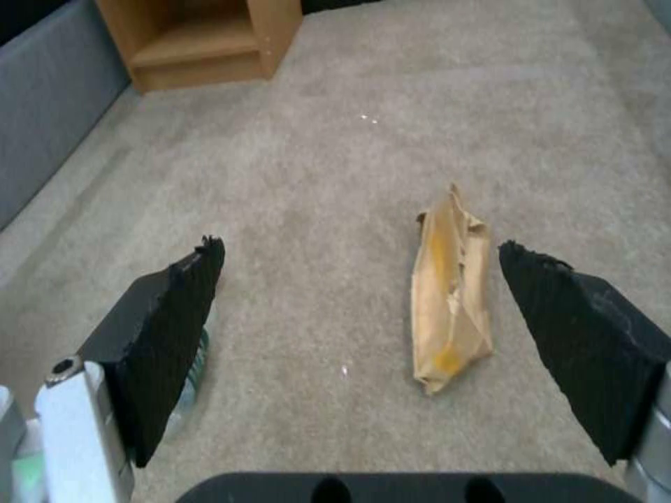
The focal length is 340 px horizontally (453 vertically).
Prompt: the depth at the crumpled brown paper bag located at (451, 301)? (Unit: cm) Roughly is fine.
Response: It's about 32 cm away.

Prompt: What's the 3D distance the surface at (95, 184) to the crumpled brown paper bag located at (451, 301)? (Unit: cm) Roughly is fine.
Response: I get 74 cm.

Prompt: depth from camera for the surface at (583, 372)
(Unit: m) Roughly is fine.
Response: The camera is 0.09 m from the surface at (583, 372).

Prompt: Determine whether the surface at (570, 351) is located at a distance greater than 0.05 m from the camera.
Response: Yes.

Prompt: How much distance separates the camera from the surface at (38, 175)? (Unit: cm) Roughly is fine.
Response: Roughly 73 cm.

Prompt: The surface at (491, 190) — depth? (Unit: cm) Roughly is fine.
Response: 49 cm or so.

